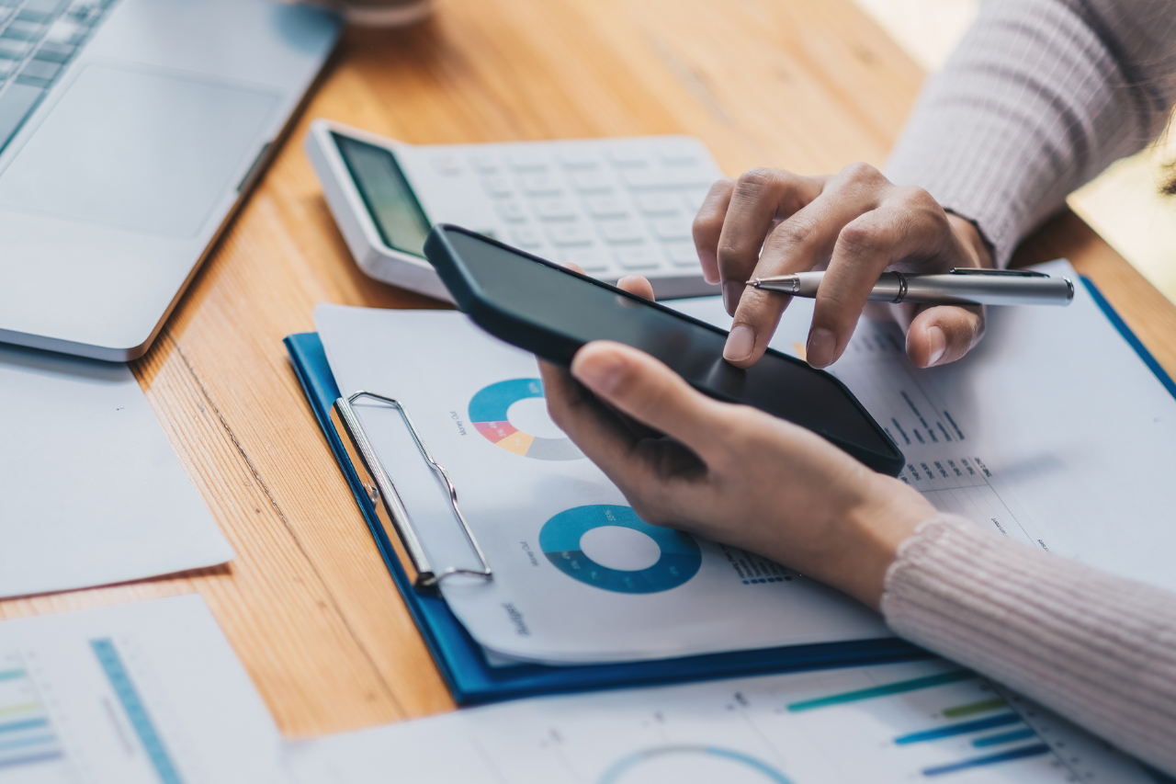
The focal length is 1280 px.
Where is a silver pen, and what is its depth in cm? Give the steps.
Position in the image: (942, 288)
Opposite edges: (750, 283), (1071, 289)
Size in pixels = √((1071 - 750)² + (289 - 283)²) = 321 px
True size ≈ 12.0 cm
Depth = focal length × true size / size in pixels = 1280 × 12.0 / 321 = 47.9 cm
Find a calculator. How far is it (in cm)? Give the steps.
Position in the image: (521, 201)
Opposite edges: (323, 191), (694, 212)
Size in pixels = √((694 - 323)² + (212 - 191)²) = 372 px
True size ≈ 16.0 cm
Depth = focal length × true size / size in pixels = 1280 × 16.0 / 372 = 55.1 cm
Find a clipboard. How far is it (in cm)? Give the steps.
Position in the image: (529, 676)
Opposite edges: (294, 369), (924, 657)
Size in pixels = √((924 - 294)² + (657 - 369)²) = 693 px
True size ≈ 21.3 cm
Depth = focal length × true size / size in pixels = 1280 × 21.3 / 693 = 39.3 cm
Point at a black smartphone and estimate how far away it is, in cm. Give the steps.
Position in the image: (643, 326)
Opposite edges: (424, 252), (901, 453)
Size in pixels = √((901 - 424)² + (453 - 252)²) = 518 px
True size ≈ 16.9 cm
Depth = focal length × true size / size in pixels = 1280 × 16.9 / 518 = 41.8 cm
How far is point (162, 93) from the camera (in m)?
0.562
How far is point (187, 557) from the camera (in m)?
0.399
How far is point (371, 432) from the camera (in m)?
0.435
